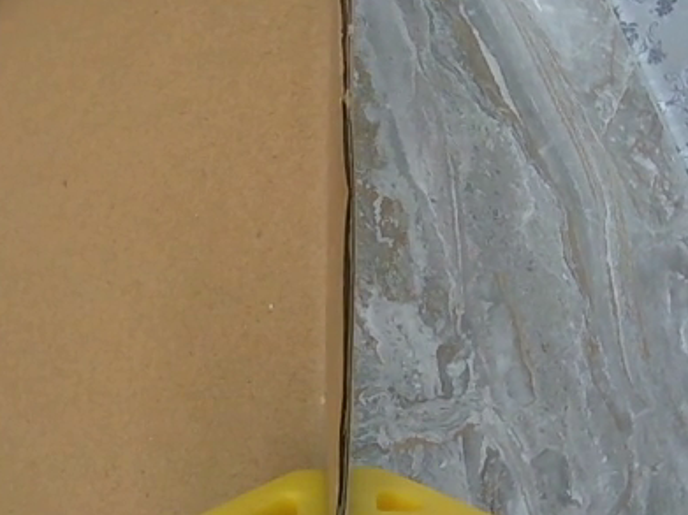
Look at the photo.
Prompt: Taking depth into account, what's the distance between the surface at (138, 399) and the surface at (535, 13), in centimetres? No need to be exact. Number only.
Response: 33

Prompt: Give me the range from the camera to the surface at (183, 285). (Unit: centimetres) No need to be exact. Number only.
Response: 16

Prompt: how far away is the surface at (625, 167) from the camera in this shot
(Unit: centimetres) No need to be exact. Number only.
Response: 40

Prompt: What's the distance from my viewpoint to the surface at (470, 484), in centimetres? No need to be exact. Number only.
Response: 32

